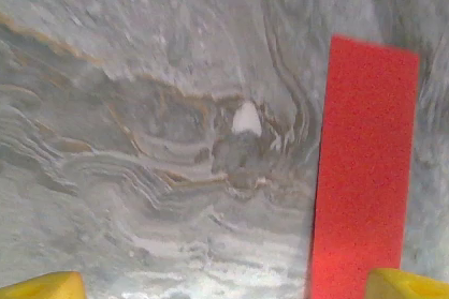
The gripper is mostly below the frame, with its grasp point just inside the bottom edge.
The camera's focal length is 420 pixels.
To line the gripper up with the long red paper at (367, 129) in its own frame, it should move 10.3 centimeters to the right and 5.3 centimeters down.
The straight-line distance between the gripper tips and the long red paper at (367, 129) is 23.4 centimeters.
